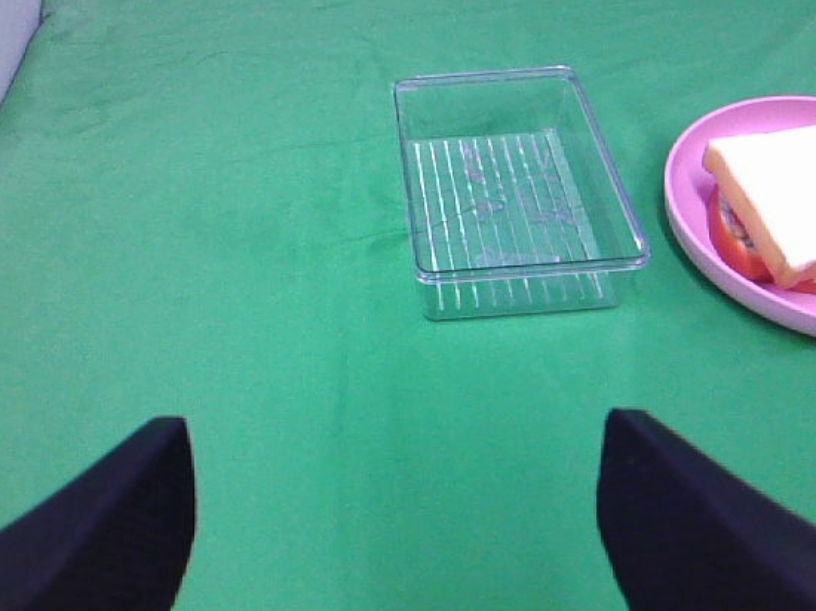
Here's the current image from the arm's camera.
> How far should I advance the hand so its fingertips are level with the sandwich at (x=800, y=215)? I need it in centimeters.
30.8 cm.
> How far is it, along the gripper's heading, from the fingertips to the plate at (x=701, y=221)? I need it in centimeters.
36.0 cm.
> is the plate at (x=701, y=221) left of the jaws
No.
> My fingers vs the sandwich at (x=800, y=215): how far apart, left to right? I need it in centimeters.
Right: 24.1 cm.
